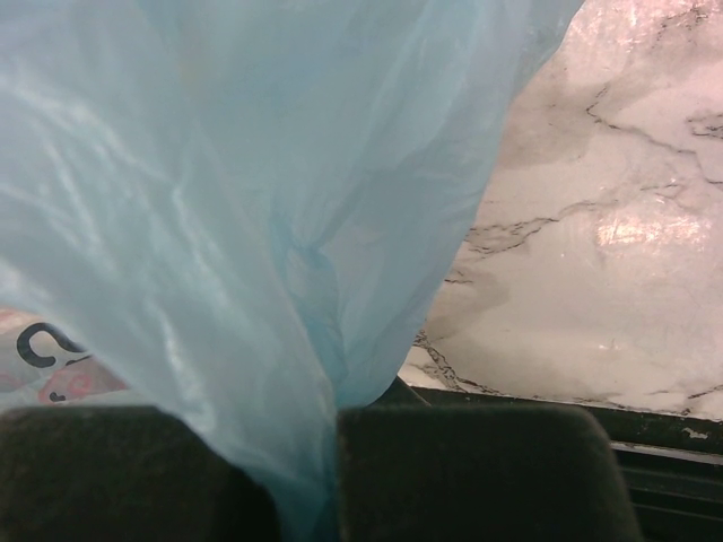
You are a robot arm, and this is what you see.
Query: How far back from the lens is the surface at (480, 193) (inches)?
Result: 7 inches
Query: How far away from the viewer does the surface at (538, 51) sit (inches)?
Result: 6 inches
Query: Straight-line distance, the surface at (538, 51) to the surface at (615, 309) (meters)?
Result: 0.10 meters
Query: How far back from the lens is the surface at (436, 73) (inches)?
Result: 6 inches
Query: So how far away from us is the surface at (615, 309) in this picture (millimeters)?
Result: 173 millimeters
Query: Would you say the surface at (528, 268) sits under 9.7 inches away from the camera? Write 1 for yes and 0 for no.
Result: 1
